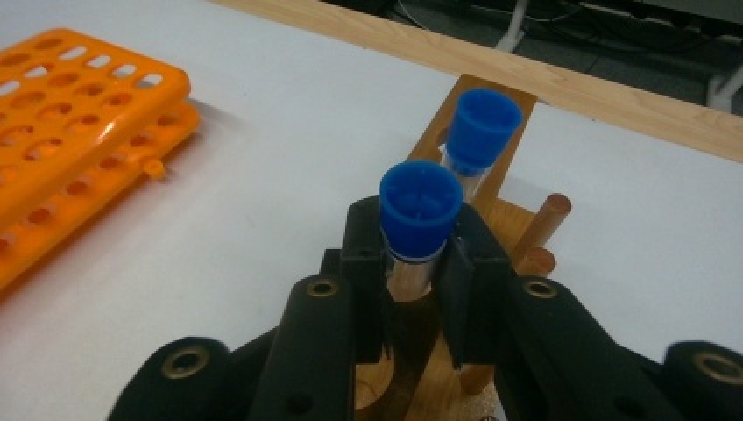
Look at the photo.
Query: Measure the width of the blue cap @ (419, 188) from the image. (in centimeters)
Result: 1.3 centimeters
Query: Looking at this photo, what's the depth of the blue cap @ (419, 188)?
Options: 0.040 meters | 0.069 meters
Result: 0.069 meters
